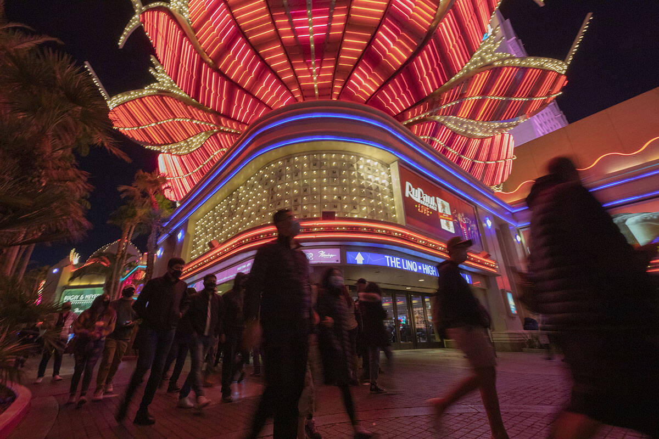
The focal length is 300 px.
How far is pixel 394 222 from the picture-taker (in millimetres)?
12320

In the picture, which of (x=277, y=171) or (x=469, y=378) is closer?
(x=469, y=378)

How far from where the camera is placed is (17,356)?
231 centimetres

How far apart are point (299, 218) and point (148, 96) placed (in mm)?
15776

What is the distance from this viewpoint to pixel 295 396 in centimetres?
200

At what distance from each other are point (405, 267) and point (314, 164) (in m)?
5.63

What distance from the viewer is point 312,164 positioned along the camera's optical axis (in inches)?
491

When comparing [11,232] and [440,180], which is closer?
[11,232]

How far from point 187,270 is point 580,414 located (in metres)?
17.9

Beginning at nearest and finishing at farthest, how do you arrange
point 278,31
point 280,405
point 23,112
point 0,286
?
1. point 280,405
2. point 0,286
3. point 23,112
4. point 278,31

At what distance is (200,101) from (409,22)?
13.6m

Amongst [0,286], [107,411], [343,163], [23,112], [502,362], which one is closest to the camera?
[0,286]

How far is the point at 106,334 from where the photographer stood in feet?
17.6

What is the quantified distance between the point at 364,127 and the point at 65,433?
38.9 feet

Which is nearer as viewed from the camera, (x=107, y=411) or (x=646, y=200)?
(x=107, y=411)

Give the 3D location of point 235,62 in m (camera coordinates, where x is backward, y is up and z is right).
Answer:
(-17.25, 9.16, -5.48)

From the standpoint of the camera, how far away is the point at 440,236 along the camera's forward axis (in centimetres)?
1438

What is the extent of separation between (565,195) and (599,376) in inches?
35.9

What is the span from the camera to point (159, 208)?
27734 mm

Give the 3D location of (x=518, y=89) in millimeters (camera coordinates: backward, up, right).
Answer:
(-19828, 8729, 12625)

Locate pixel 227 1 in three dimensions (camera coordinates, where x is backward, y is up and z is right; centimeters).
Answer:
(-1555, 1146, -535)

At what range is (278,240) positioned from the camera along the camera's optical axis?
2.51 m

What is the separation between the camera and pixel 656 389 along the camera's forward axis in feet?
4.16
